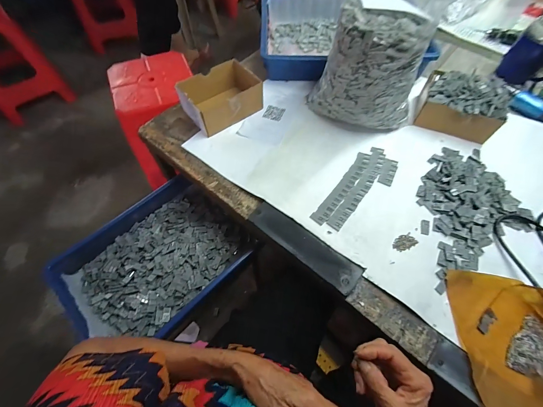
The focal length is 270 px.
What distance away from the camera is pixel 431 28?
44.2 centimetres

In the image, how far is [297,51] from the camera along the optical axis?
0.76 metres

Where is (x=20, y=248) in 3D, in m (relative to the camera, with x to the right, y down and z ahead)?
(-1.158, 0.208, 1.228)

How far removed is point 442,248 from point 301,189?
0.900 ft

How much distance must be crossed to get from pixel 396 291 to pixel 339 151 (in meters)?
0.31

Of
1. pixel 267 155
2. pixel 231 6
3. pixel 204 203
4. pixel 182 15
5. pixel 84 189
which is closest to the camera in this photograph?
pixel 267 155

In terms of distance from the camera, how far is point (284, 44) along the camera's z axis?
774 millimetres

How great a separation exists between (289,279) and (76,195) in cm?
128.1

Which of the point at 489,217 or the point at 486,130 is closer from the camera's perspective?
the point at 489,217

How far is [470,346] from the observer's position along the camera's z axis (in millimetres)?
397

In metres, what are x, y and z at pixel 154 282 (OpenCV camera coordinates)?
(-0.258, 0.174, 0.590)

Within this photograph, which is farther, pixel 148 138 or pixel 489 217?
pixel 148 138

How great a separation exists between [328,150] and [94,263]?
609mm

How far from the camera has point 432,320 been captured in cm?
42.2

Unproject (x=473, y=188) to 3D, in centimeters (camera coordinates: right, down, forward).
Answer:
(39.1, -3.0, 51.6)

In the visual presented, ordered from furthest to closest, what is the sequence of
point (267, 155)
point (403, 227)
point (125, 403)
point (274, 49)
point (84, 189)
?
point (84, 189) → point (274, 49) → point (267, 155) → point (403, 227) → point (125, 403)

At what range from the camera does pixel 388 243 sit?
477 mm

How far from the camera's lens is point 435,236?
488mm

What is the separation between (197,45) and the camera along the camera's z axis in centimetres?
194.3

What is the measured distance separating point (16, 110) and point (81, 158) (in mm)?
384

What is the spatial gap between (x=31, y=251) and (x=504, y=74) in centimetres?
189.8

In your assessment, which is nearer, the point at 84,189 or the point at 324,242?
the point at 324,242

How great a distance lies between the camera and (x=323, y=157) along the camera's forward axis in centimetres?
58.4
